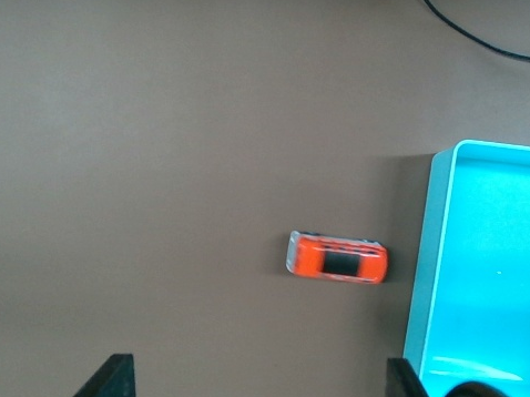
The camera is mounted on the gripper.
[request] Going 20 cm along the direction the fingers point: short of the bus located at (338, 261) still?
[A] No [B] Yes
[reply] B
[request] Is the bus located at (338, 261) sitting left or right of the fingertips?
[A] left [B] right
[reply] B
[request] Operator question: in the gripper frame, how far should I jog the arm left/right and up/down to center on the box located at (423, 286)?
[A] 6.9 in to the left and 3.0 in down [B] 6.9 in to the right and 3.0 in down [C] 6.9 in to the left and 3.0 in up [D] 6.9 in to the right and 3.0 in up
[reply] B
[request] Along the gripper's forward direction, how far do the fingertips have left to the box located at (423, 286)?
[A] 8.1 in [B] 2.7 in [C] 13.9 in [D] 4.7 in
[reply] C
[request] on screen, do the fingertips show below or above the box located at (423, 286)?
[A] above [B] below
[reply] B
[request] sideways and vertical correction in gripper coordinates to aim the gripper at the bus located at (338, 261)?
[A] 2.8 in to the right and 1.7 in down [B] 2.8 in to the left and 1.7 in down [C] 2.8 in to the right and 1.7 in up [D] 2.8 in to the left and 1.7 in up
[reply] A
